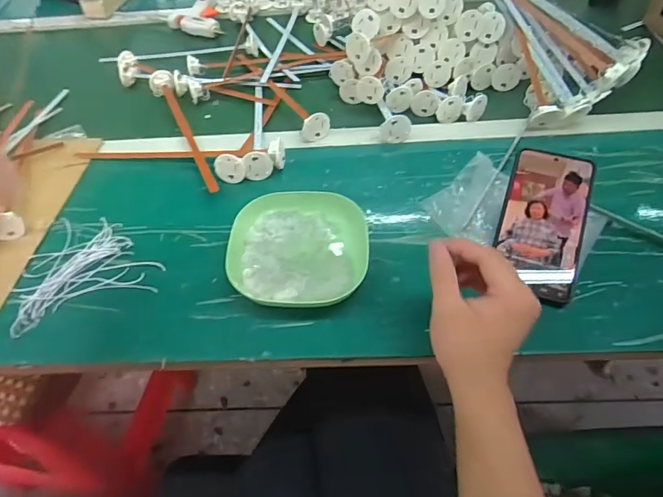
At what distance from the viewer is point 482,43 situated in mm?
659

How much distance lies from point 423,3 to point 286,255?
0.412 m

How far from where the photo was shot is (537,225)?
463mm

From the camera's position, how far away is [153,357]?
404 millimetres

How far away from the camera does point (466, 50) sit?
2.164 ft

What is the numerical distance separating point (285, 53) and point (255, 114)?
0.184 m

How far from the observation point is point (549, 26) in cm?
65.8

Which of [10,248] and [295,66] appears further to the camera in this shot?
[295,66]

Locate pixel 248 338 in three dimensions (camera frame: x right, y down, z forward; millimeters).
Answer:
(-80, 87, 416)

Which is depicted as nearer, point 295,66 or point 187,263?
point 187,263

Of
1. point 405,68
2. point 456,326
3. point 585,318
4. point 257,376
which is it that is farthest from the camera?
point 257,376

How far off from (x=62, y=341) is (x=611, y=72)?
0.744m

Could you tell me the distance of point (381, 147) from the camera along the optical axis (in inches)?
23.91

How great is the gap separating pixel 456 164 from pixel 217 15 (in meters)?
0.637

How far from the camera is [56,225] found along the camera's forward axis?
1.661 feet

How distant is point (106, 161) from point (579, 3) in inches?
38.92

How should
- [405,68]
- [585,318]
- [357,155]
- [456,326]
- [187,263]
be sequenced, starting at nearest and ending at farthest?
[456,326], [585,318], [187,263], [357,155], [405,68]

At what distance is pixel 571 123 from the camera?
607mm

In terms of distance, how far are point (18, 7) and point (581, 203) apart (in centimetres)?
121.4

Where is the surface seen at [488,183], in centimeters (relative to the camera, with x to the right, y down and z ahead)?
(17.9, -7.5, 52.1)

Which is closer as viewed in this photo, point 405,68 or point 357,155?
point 357,155

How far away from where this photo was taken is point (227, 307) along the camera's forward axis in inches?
17.22

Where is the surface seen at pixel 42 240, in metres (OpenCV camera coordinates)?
(-0.341, -0.009, 0.496)
